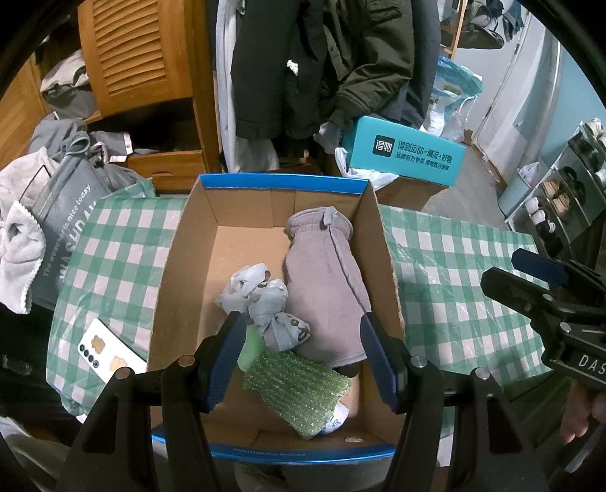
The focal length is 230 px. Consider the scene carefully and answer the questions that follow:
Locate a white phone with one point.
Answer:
[110, 355]

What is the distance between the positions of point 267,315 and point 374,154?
18.55 inches

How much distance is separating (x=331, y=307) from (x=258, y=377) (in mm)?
111

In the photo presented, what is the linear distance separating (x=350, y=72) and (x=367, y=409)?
70.8 centimetres

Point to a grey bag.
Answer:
(64,223)

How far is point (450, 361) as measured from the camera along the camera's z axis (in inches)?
11.32

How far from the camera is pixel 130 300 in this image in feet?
0.969

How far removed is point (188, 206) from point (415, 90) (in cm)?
57.0

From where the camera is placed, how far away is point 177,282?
0.229 m

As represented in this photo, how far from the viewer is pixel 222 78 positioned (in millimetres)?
452

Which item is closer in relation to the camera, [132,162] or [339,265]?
[339,265]

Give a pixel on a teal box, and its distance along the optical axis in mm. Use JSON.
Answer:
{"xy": [405, 155], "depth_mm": 513}

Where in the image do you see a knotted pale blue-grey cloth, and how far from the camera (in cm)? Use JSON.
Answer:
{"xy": [265, 303], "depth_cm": 23.1}

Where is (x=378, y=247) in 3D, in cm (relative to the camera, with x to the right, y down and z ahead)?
(8.6, -0.9, 25.1)

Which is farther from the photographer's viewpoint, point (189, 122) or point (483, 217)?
point (483, 217)

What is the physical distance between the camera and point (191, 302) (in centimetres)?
26.6

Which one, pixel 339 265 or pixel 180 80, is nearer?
pixel 339 265

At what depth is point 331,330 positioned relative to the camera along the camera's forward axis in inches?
9.01

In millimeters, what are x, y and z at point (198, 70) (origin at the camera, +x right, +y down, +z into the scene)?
(-292, -523, 451)

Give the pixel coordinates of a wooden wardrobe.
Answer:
[139,56]

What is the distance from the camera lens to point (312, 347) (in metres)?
0.222

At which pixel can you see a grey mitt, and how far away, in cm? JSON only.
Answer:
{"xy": [325, 280], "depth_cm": 27.2}

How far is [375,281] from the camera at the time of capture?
0.841 feet
